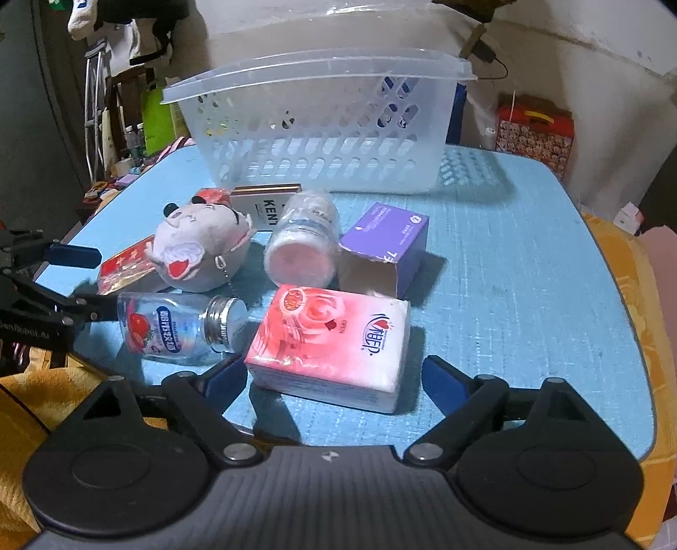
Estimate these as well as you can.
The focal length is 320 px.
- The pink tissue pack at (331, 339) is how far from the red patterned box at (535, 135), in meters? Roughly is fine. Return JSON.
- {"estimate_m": 0.99}
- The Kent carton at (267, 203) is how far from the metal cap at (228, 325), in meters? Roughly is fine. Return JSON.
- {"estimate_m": 0.11}
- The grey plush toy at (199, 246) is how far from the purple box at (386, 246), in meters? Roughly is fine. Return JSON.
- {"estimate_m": 0.11}
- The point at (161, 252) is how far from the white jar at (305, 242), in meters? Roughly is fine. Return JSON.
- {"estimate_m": 0.09}
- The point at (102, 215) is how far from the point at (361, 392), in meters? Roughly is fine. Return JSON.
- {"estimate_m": 0.40}
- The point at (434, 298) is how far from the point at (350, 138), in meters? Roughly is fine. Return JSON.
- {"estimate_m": 0.15}
